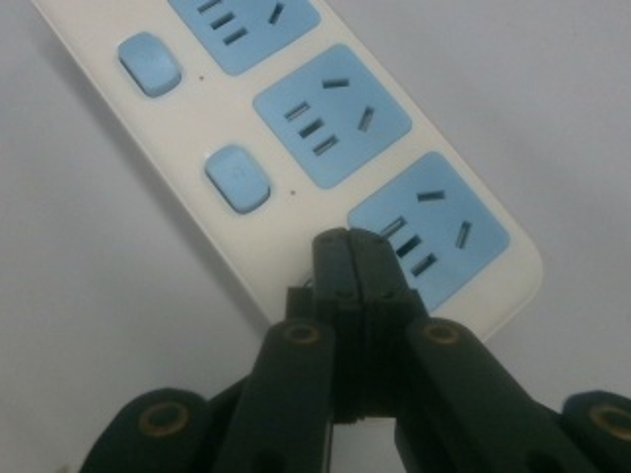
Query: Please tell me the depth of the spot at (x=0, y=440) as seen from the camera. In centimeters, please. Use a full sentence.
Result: From where the picture was taken, the spot at (x=0, y=440) is about 12.3 centimeters away.
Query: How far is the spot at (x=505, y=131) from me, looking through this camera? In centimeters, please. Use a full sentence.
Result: Along the camera's viewing axis, the spot at (x=505, y=131) is 15.9 centimeters out.
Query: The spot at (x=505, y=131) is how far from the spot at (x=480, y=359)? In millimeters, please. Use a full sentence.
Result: The spot at (x=480, y=359) and the spot at (x=505, y=131) are 119 millimeters apart.
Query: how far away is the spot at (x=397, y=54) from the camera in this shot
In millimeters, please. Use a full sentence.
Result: The spot at (x=397, y=54) appears at a camera distance of 161 millimeters.
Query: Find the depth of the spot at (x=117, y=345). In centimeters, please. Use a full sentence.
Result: The spot at (x=117, y=345) lies at roughly 13.1 centimeters from the camera.
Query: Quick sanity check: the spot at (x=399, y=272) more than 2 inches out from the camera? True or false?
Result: True.
